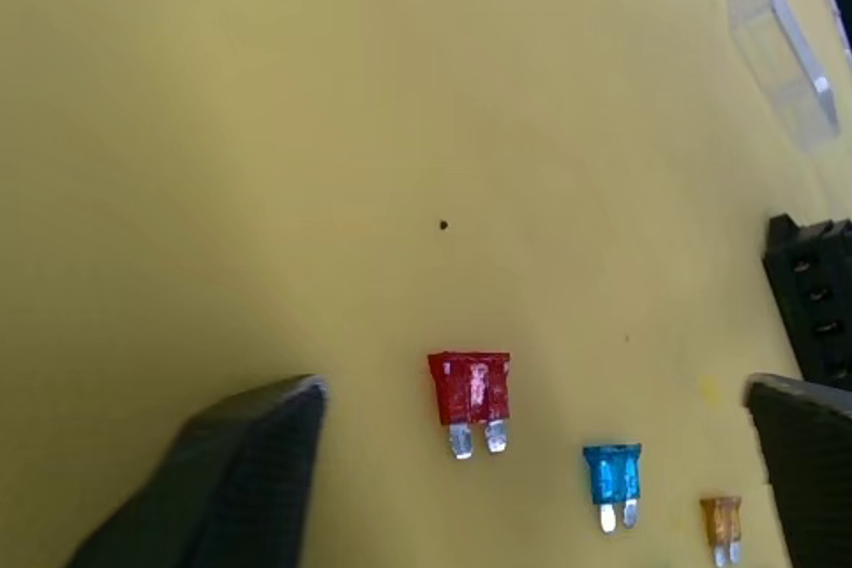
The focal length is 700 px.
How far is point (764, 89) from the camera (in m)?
0.365
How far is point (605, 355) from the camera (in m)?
0.175
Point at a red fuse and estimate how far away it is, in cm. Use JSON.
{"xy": [473, 397], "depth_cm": 12.8}
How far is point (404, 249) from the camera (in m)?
0.131
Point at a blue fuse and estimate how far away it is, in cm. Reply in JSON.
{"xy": [614, 464], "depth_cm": 15.7}
